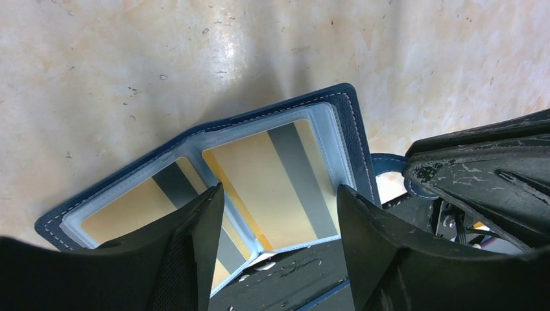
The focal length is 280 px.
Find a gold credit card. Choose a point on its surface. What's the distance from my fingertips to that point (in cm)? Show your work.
Where the fingertips would meet: at (279, 192), depth ≈ 14.9 cm
Gold credit card: at (268, 166), depth ≈ 13.2 cm
Forward = object depth - fingertip depth = 13.2 - 14.9 = -1.7 cm
Right of the fingertips ≈ -0.5 cm
Down from the fingertips ≈ -1.4 cm
Distance = √(forward² + right² + down²) = √((-1.7)² + (-0.5)² + (-1.4)²) = 2.3 cm
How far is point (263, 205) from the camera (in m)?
0.146
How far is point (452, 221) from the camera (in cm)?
28.8
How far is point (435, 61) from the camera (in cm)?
21.2
